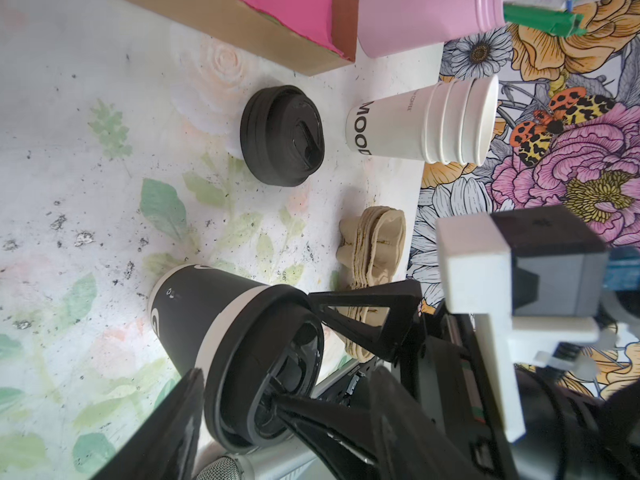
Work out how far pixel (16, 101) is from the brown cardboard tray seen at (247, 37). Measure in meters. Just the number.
0.156
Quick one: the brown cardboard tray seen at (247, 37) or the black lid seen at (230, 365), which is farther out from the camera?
brown cardboard tray
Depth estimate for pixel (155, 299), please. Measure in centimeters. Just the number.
19.4
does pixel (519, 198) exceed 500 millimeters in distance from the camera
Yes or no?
Yes
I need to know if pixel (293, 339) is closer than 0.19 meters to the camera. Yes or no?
Yes
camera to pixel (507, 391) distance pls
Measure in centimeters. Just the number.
13.0
